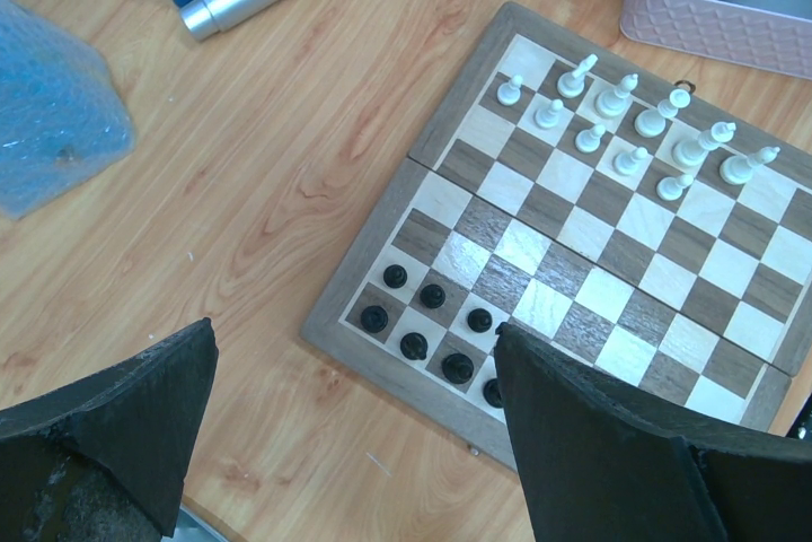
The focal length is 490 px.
Would the gripper still be short of the brown-and-cream wooden chessboard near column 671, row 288 after advancing 0.09m in the direction it points? True or false?
Answer: true
What side-to-side motion aligns the claw with the brown-and-cream wooden chessboard?
Answer: 0.207m to the right
